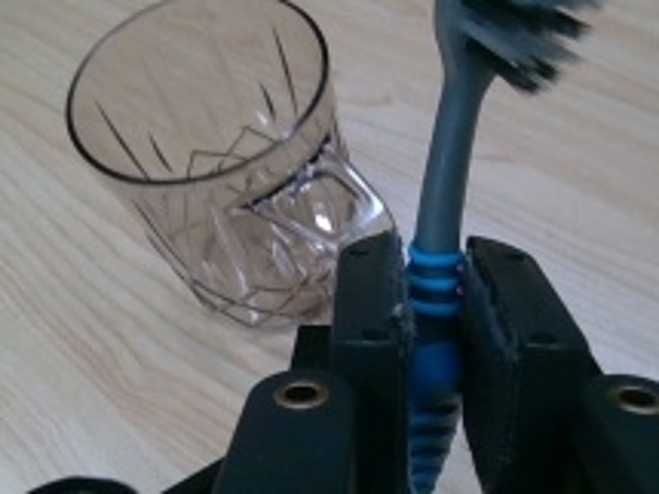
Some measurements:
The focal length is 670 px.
The point at x=127, y=308 further away than the toothbrush @ x=449, y=210? (Y/N) Answer: Y
What distance separates the point at x=488, y=173 from the camera? Answer: roughly 28.4 centimetres
At what distance from the camera does the point at x=182, y=326 appear? Answer: roughly 26.9 centimetres
Camera-to-point at x=87, y=293 range? Answer: roughly 28.6 centimetres
Need depth of the point at x=228, y=317 from the camera. Answer: roughly 26.7 centimetres
